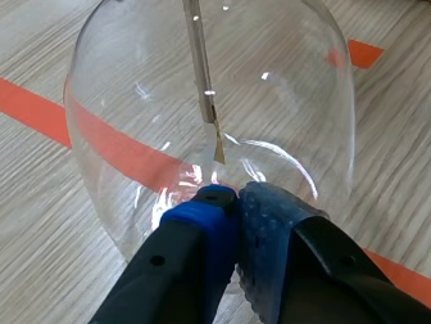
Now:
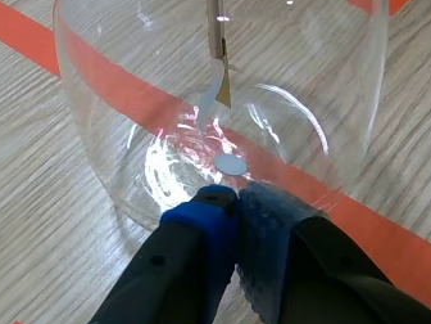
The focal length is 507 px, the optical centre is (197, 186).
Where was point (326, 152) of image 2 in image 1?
[316, 197]
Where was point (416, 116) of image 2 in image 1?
[396, 158]
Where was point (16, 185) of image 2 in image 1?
[34, 249]
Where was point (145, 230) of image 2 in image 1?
hidden
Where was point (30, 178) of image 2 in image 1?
[47, 241]
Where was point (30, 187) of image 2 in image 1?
[47, 249]
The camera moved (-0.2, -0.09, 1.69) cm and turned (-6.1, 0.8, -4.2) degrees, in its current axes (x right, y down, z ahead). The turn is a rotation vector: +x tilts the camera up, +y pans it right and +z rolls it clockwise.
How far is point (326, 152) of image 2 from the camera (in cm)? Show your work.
In image 1: (316, 197)
Lens distortion: small
Without the rotation = (316, 197) rotated by (6.1, -0.8, 4.2) degrees = (310, 151)
Shift in x = 310 - 326 = -16 px
Pixels from centre = 310 - 197 = 113 px
Depth = (focal length * move right - pixels from centre * move ahead) / shift = (507 * (-0.2) - 113 * 1.69) / (-16) = (-101.4 - 190.97) / (-16) = -292.37 / (-16) = 18.3 cm
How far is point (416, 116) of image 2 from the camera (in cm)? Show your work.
In image 1: (396, 158)
Lens distortion: small
Without the rotation = (396, 158) rotated by (6.1, -0.8, 4.2) degrees = (393, 118)
Shift in x = 393 - 416 = -23 px
Pixels from centre = 393 - 197 = 196 px
Depth = (focal length * move right - pixels from centre * move ahead) / shift = (507 * (-0.2) - 196 * 1.69) / (-23) = (-101.4 - 331.24) / (-23) = -432.64 / (-23) = 18.8 cm
